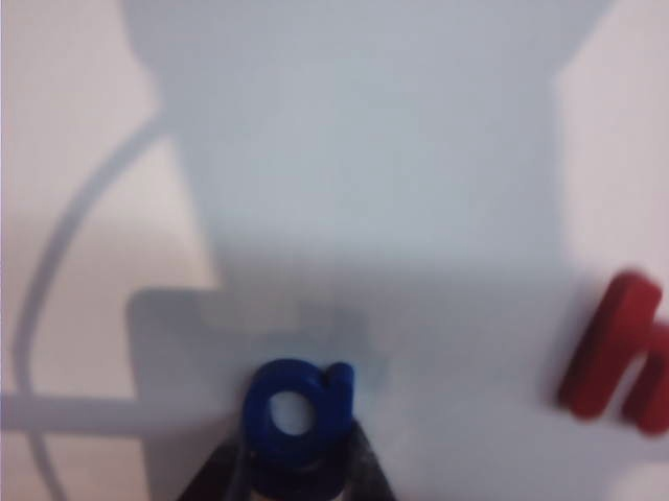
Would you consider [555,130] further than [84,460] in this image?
No

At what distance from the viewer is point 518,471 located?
106 millimetres

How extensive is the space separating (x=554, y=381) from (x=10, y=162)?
4.53 inches

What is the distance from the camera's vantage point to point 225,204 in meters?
0.090

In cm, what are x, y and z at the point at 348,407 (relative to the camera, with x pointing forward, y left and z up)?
(9.6, -0.2, -3.2)

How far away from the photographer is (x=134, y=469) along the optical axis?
0.109 meters

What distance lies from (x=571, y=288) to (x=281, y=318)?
57 millimetres

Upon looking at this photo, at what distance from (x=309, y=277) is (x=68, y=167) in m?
0.050

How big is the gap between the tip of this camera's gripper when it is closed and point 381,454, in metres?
0.022

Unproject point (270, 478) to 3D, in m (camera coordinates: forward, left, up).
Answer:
(0.100, 0.015, -0.048)

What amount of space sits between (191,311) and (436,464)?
63mm

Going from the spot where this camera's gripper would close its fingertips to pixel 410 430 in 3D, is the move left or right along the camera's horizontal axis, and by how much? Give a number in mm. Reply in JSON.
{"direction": "right", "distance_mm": 24}

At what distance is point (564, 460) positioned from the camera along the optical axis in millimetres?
105

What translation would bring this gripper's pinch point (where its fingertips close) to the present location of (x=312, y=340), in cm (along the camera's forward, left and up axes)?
(0.2, -0.3, 1.8)

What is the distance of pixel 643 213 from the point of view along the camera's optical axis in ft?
0.288

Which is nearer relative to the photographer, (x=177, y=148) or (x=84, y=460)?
(x=177, y=148)

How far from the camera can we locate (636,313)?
0.089 m

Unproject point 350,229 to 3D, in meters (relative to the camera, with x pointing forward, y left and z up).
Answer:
(0.091, -0.002, 0.004)

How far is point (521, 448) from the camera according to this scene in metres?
0.104

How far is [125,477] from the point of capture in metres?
0.110

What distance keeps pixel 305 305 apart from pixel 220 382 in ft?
0.086

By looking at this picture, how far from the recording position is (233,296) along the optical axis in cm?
9.6
